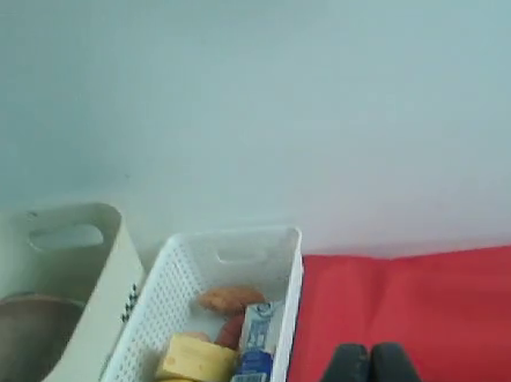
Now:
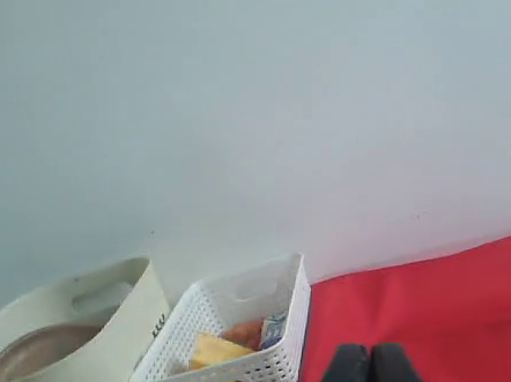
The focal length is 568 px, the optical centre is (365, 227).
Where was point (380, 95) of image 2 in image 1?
[428, 76]
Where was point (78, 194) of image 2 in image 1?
[33, 127]
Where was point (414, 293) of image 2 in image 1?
[417, 305]
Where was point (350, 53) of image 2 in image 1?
[402, 21]
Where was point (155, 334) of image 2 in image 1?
[125, 317]
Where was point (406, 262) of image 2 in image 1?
[412, 249]
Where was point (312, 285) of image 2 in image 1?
[305, 259]
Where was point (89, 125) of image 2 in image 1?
[47, 51]
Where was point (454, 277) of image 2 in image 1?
[464, 295]
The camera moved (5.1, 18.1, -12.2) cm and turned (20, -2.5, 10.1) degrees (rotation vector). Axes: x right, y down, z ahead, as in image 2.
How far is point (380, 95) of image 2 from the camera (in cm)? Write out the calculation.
Match in image 1: (428, 76)
Lens distortion: small
Corrected for the turn = (428, 76) rotated by (-20, 2.5, -10.1) degrees = (441, 266)
Parallax in y = 266 - 95 = 171 px
Pixels from centre = 266 - 227 = 39 px
Depth = (focal length * move down - pixels from centre * move ahead) / parallax = (568 * 18.1 - 39 * (-12.2)) / 171 = (10280.8 - (-475.8)) / 171 = 10756.6 / 171 = 62.9 cm
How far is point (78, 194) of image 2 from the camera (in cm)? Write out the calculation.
Match in image 1: (33, 127)
Lens distortion: small
Corrected for the turn = (33, 127) rotated by (-20, 2.5, -10.1) degrees = (65, 384)
Parallax in y = 384 - 194 = 190 px
Pixels from centre = 384 - 227 = 157 px
Depth = (focal length * move down - pixels from centre * move ahead) / parallax = (568 * 18.1 - 157 * (-12.2)) / 190 = (10280.8 - (-1915.4)) / 190 = 12196.2 / 190 = 64.2 cm
